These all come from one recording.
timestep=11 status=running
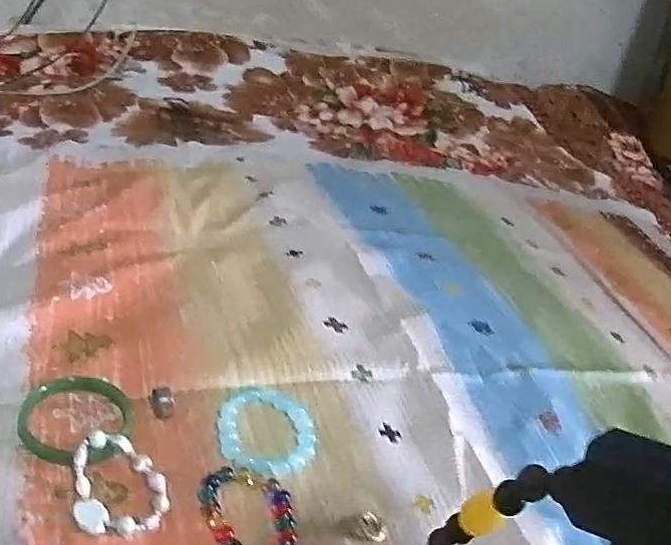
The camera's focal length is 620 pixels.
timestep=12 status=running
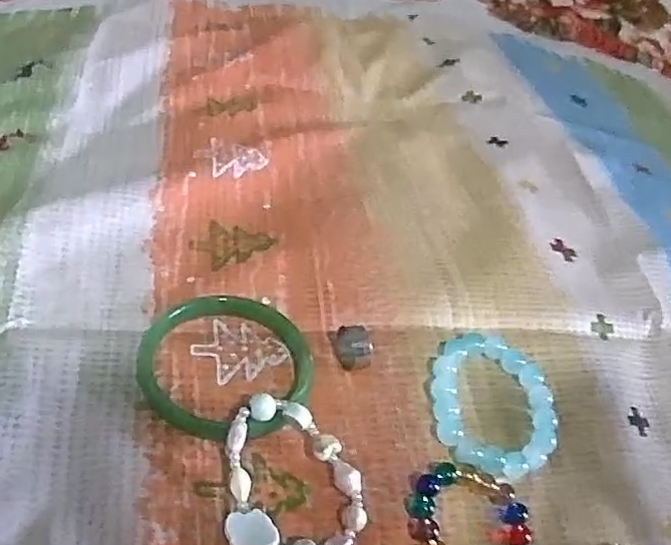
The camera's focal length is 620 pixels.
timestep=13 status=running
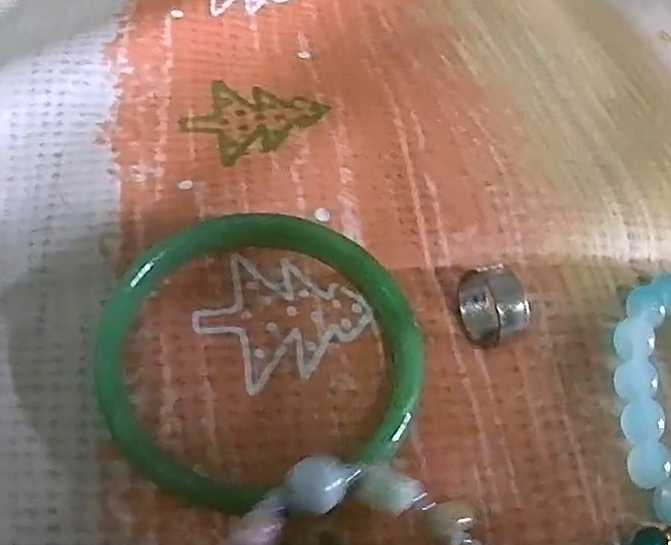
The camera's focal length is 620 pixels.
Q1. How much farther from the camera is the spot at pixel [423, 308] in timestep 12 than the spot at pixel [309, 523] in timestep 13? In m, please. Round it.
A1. 0.18

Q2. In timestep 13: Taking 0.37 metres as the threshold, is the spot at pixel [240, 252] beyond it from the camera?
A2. no

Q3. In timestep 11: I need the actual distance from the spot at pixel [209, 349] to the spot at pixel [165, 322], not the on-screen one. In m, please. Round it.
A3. 0.05

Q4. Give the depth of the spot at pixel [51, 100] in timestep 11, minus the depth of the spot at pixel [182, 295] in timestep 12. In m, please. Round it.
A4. 0.53

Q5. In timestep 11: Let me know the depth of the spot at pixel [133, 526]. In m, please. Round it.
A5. 0.28

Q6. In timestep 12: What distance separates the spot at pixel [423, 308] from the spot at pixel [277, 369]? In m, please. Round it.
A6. 0.08

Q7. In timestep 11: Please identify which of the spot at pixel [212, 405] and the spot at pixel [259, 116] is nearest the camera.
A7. spot at pixel [212, 405]

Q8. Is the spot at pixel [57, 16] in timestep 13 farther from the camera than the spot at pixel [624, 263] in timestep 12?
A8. no

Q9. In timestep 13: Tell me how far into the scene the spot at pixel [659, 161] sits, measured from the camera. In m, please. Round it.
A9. 0.19

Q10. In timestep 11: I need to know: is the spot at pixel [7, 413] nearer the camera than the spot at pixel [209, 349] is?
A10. yes

